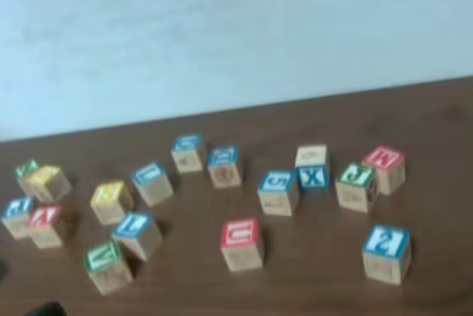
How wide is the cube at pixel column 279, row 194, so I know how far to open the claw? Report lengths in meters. I'd put it at 0.037 meters.
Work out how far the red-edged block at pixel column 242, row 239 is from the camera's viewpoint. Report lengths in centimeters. The red-edged block at pixel column 242, row 239 sits about 39.4 centimeters away.
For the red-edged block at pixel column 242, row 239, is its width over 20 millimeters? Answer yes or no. yes
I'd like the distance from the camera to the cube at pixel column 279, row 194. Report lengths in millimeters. It's roughly 438 millimeters from the lens.
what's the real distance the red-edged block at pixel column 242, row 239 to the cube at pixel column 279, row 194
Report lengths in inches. Around 2.5 inches, point to point.
